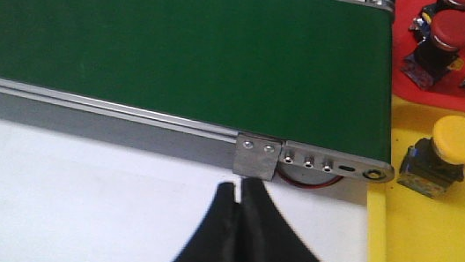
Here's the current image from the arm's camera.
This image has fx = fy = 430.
Moving the yellow tray located at <445, 253> the least distance sideways to touch a side border, which border, left or right, would it touch?
right

Is the claim 'the yellow tray located at <445, 253> is not on the right side of the photo' correct?
no

